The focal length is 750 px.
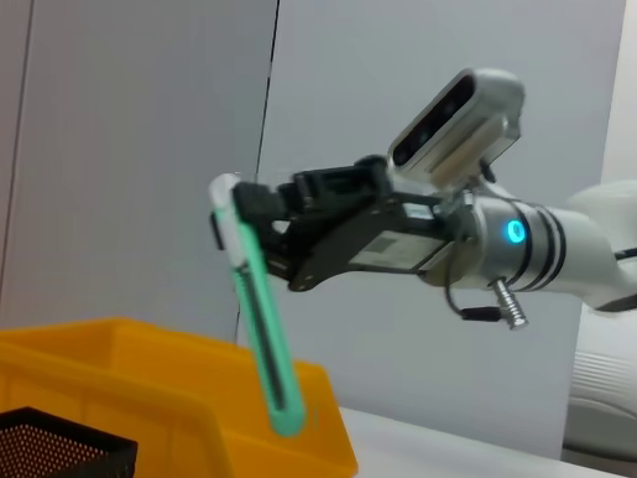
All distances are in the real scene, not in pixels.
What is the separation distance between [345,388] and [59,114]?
0.483m

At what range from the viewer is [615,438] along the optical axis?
7.830 ft

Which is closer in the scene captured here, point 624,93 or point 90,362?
point 90,362

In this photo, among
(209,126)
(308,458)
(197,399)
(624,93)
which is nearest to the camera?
(197,399)

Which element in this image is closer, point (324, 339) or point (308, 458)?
point (308, 458)

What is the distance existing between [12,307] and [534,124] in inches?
22.64

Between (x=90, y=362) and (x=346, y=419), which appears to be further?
(x=346, y=419)

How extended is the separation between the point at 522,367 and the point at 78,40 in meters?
0.576

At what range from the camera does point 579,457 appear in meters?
2.400

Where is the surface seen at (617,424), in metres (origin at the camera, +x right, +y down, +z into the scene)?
(0.948, 0.587, 2.430)

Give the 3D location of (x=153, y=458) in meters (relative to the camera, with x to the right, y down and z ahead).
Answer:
(-0.090, 0.120, 0.411)

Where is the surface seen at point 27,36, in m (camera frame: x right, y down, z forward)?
(-0.219, -0.153, 0.570)

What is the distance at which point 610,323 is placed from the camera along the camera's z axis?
2552mm

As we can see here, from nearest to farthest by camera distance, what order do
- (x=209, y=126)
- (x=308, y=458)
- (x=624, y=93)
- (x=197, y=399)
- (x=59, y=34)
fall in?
1. (x=197, y=399)
2. (x=308, y=458)
3. (x=59, y=34)
4. (x=209, y=126)
5. (x=624, y=93)

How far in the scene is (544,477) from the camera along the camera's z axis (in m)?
0.725

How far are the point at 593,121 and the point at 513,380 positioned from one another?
29.9cm

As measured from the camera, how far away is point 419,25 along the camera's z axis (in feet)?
2.908

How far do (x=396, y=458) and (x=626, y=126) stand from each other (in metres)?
2.025

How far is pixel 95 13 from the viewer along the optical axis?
2.085 ft

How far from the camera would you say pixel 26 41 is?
22.41 inches

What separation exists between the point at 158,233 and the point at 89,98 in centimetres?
17.1

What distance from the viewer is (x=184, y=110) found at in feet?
2.563

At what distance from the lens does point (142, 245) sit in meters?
0.744
